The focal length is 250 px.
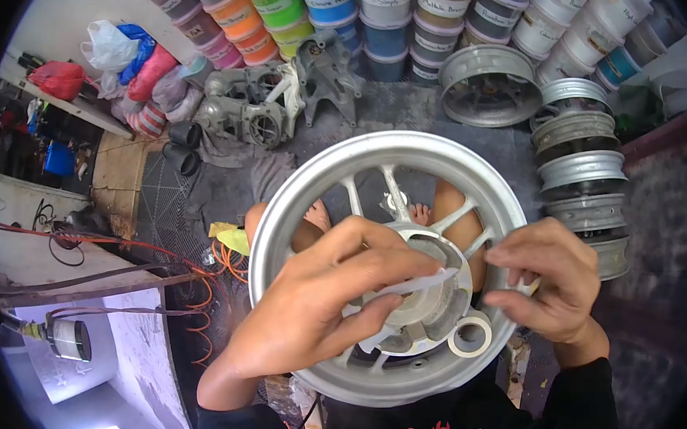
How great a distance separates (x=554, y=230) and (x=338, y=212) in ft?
2.426

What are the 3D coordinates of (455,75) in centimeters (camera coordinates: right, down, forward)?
(33.3, -41.3, 59.7)

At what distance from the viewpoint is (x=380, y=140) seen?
0.258m

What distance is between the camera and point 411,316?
27.0 cm

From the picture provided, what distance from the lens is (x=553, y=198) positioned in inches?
28.02

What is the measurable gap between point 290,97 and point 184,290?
0.933 m

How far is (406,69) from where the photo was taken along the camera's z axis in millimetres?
829

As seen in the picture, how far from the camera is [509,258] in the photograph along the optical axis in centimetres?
12.3

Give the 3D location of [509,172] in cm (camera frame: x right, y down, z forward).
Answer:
(61.0, -15.0, 75.1)

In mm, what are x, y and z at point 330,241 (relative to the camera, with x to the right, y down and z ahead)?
(-8, 17, 154)

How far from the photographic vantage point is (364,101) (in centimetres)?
87.1

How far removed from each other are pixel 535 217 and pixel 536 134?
301mm

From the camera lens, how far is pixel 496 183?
25.1cm

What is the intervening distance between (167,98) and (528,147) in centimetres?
158.6

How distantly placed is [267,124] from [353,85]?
34.5cm

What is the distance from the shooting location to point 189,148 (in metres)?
0.917

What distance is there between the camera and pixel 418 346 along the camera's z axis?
0.234 m
